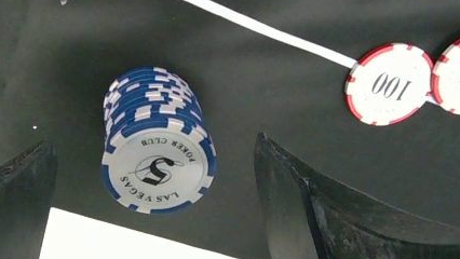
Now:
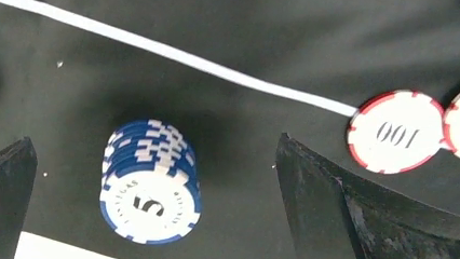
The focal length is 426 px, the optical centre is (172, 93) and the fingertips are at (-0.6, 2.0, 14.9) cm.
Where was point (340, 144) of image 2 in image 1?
[339, 94]
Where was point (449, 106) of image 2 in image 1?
[439, 59]
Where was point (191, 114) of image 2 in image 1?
[197, 60]
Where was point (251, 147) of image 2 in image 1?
[253, 96]
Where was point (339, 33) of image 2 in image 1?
out of view
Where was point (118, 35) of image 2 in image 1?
out of view
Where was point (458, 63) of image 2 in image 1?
[450, 17]
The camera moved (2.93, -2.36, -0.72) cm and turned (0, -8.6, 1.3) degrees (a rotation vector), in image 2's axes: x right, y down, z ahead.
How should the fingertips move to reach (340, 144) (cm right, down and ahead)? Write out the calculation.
Match in image 1: (339, 94)
Lens distortion: small
Without the rotation = (339, 94) rotated by (0, 8.6, -1.3) degrees = (418, 89)
Disparity in x = 418 − 340 = 78 px
Pixels from centre = 418 − 172 = 246 px
Depth = (focal length × move right − pixels from centre × move ahead) / disparity = (426 × 2.93 − 246 × (-0.72)) / 78 = (1248.18 − (-177.12)) / 78 = 1425.3 / 78 = 18.3 cm
Right of the camera = (x − centre x) × depth / focal length = (340 − 172) × 18.3 / 426 = 7.2 cm
Down from the camera = (y − centre y) × depth / focal length = (144 − 93) × 18.3 / 426 = 2.2 cm
From the fingertips = (right, down, depth) − fingertips = (7.2, 2.2, 18.3) − (-0.6, 2.0, 14.9) = (7.8, 0.2, 3.4) cm
Between the fingers? no
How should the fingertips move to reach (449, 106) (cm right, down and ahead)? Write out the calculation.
Match in image 1: (439, 59)
Lens distortion: small
Without the rotation = (439, 59) rotated by (0, 8.6, -1.3) degrees = (537, 47)
Disparity in x = 537 − 449 = 88 px
Pixels from centre = 537 − 172 = 365 px
Depth = (focal length × move right − pixels from centre × move ahead) / disparity = (426 × 2.93 − 365 × (-0.72)) / 88 = (1248.18 − (-262.8)) / 88 = 1510.98 / 88 = 17.2 cm
Right of the camera ≈ 11.4 cm
Down from the camera ≈ 0.5 cm
From the fingertips = (right, down, depth) − fingertips = (11.4, 0.5, 17.2) − (-0.6, 2.0, 14.9) = (12.0, -1.5, 2.3) cm
Between the fingers? no
